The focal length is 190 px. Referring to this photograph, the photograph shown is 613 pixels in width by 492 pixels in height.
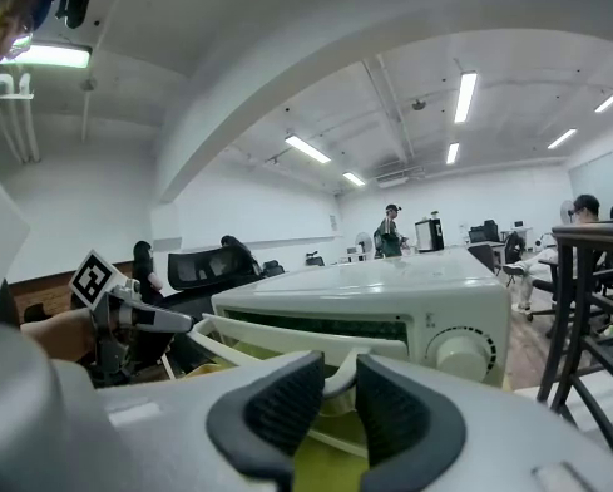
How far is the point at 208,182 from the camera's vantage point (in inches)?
120.77

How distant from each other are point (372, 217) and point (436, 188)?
85.31 inches

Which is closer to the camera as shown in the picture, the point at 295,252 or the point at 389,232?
the point at 389,232

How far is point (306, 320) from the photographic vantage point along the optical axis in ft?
0.700

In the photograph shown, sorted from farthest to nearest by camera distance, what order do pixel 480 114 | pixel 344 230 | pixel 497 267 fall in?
pixel 344 230 > pixel 480 114 > pixel 497 267

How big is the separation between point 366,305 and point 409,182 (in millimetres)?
6087

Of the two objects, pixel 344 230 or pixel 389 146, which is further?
pixel 344 230

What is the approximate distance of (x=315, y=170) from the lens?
4647mm

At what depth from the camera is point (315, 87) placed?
229.1 cm

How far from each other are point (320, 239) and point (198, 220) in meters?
3.334

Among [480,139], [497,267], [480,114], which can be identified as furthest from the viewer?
[480,139]

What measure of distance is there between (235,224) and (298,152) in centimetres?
192.1

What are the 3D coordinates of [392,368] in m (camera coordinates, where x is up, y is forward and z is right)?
(-0.058, 0.072, 0.039)

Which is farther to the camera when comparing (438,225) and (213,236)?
(213,236)

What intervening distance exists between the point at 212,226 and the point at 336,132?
285.5 cm

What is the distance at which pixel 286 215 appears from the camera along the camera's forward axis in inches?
176.22

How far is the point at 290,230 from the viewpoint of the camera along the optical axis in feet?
14.780

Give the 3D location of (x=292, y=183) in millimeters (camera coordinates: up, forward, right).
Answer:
(1576, 4756, -372)

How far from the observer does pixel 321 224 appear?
556.2 centimetres

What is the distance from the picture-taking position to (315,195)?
18.102ft

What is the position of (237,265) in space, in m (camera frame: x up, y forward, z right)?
(-0.082, 0.822, -0.304)

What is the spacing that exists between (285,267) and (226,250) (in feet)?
11.421

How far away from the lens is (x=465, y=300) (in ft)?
0.335
